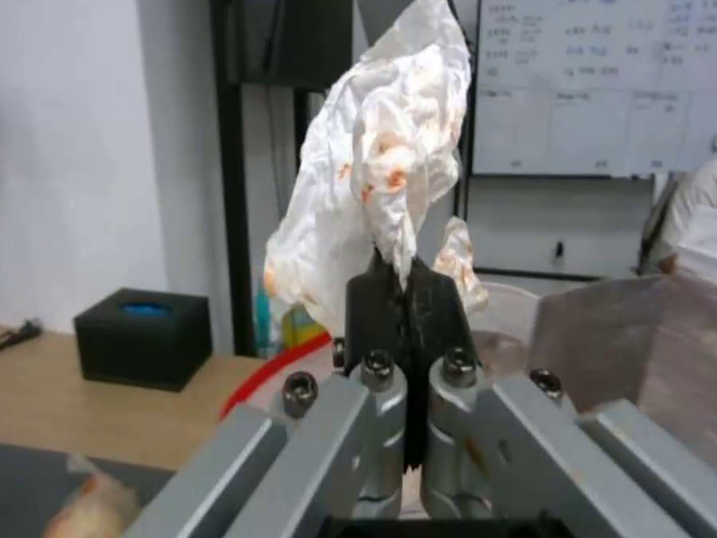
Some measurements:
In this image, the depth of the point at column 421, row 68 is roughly 13 centimeters.
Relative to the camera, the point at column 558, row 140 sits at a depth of 244 centimeters.
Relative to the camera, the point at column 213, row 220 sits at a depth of 95 centimeters.
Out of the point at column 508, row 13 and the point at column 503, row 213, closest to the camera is the point at column 508, row 13.
